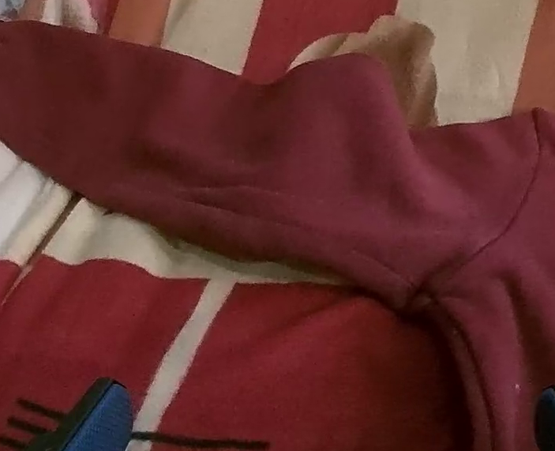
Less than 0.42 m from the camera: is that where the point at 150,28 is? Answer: yes
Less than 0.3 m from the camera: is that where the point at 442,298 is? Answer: yes
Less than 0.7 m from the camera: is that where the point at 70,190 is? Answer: yes
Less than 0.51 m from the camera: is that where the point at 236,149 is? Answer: yes
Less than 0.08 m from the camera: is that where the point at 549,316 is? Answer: no
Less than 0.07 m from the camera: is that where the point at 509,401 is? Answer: no
